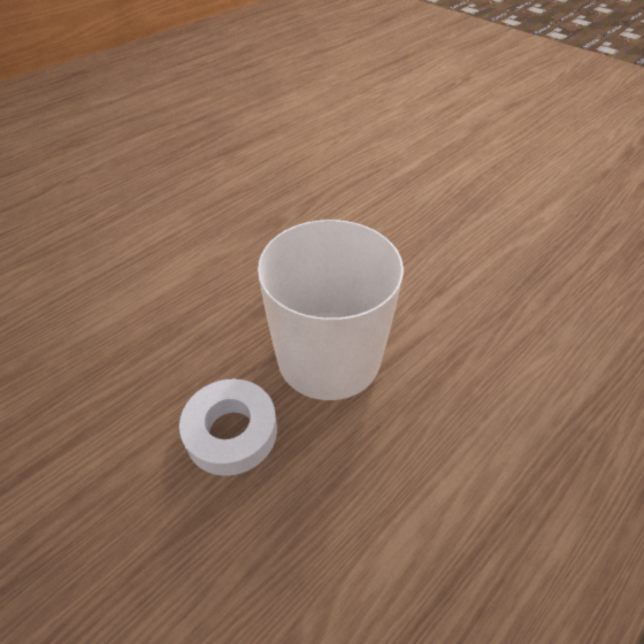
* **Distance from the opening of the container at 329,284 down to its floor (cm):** 9
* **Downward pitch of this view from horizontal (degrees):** 49
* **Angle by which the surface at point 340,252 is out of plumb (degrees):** 3
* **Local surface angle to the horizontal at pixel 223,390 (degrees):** 0
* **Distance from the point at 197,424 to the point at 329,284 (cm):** 15
